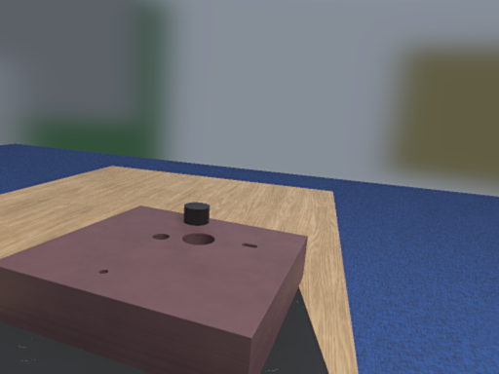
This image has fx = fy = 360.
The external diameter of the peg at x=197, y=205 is 1.1 inches.
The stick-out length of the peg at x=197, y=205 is 0.7 inches.
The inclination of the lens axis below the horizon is 13°.
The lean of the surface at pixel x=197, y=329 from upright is 0°.
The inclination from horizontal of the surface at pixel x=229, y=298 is 0°.
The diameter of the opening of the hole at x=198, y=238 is 1.3 inches.
